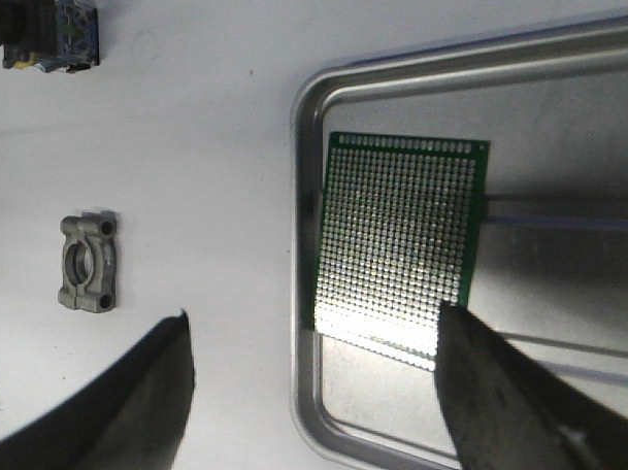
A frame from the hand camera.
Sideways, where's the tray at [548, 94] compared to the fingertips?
Measured left/right from the fingertips, the tray at [548, 94] sits 2.7in to the right.
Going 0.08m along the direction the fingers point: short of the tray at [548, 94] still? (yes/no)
no
